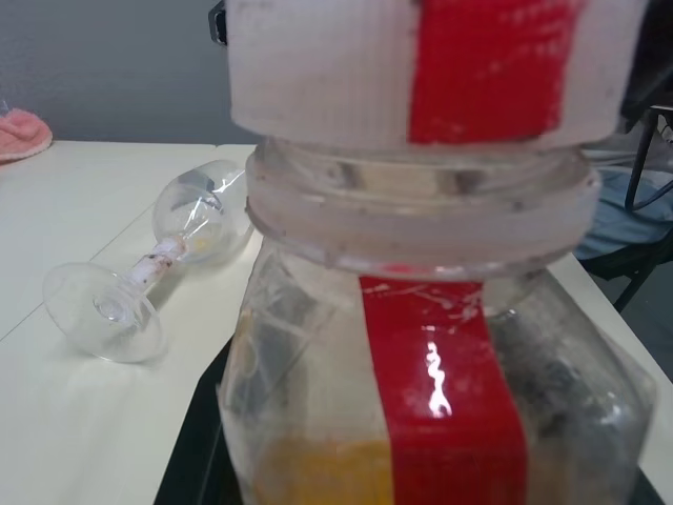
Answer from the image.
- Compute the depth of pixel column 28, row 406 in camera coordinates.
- 21.7 cm
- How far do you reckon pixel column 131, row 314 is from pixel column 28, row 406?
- 7.0 cm
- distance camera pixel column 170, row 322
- 27.3 cm
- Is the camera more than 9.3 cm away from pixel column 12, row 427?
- yes
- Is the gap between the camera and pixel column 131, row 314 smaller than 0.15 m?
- no
